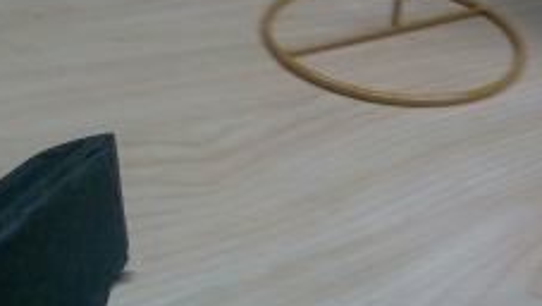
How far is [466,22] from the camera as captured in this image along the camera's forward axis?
12.95 inches

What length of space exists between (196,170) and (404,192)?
85 millimetres

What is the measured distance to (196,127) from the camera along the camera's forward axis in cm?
24.1

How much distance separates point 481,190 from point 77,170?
0.173 meters

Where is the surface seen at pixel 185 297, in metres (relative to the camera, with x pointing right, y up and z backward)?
(-0.027, -0.046, -0.171)

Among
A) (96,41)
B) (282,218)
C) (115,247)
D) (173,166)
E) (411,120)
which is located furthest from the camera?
(96,41)

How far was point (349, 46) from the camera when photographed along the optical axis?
0.986 ft

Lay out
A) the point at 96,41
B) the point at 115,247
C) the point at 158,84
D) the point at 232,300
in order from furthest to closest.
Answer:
1. the point at 96,41
2. the point at 158,84
3. the point at 232,300
4. the point at 115,247

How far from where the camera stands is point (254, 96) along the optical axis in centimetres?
26.1

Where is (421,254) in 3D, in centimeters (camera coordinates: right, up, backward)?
(5.4, -3.6, -18.2)

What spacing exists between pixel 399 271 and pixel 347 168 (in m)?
0.056

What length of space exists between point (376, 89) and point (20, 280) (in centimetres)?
22.2

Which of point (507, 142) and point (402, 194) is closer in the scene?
point (402, 194)

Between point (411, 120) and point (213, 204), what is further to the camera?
point (411, 120)

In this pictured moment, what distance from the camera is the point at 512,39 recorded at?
1.008 feet

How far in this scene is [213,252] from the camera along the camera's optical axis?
0.609ft

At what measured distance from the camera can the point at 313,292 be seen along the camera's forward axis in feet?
0.561

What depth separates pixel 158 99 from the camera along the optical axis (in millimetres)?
259

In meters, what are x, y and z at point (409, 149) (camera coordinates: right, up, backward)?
(0.062, 0.002, -0.228)

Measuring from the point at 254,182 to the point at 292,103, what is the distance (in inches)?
2.32

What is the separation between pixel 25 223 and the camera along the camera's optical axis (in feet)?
0.219

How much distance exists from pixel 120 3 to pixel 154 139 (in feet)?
0.489

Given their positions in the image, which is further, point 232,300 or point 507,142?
point 507,142
